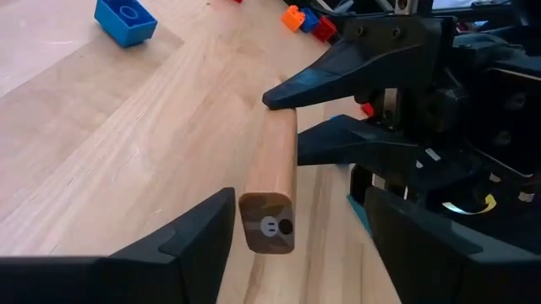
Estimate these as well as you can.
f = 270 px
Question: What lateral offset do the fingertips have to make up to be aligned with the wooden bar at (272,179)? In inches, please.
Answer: It comes to 0.4 in to the left.

